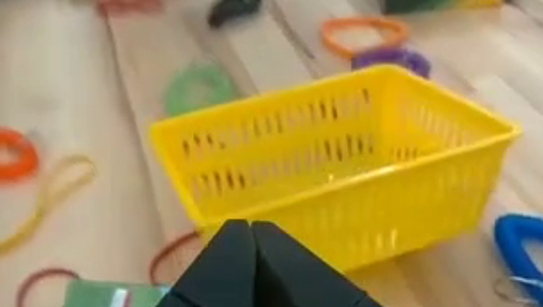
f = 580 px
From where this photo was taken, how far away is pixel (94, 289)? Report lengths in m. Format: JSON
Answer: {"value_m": 0.275}
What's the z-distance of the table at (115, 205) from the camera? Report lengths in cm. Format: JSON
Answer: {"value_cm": 35.2}
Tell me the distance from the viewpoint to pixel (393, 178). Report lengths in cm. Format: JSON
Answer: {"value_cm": 25.6}
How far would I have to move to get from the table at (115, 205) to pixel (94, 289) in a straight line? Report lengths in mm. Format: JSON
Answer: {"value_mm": 85}
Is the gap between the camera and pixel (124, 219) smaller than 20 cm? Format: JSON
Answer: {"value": false}
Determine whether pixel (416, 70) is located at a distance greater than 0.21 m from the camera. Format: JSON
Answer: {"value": true}
